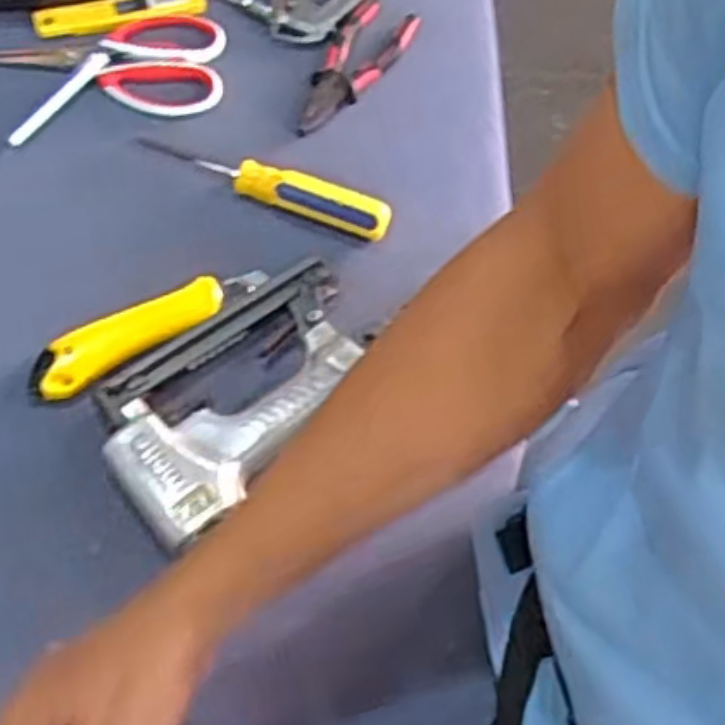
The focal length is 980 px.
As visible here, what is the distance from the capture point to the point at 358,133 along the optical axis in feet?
2.392

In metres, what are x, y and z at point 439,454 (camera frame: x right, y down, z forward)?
(0.033, 0.040, 0.446)

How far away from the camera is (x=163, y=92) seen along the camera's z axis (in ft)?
2.427

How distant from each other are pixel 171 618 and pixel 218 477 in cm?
15.4

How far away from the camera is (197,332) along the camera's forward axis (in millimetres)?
639

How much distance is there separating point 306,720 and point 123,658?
160 millimetres

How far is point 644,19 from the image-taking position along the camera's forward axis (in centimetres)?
32.8

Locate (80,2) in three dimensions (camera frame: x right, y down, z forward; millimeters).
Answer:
(-227, -289, 758)

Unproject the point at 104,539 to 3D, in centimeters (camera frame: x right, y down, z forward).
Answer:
(-15.3, 10.3, 58.5)

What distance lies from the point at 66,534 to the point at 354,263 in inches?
10.58

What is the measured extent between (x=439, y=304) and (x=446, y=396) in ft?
0.132

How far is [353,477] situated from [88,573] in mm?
225

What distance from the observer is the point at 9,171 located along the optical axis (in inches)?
27.52

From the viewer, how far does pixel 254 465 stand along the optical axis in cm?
59.9

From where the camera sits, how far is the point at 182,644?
43.9 centimetres

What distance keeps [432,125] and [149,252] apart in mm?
233

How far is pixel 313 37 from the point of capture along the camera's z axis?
778 millimetres

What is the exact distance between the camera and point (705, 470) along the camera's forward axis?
1.101 feet
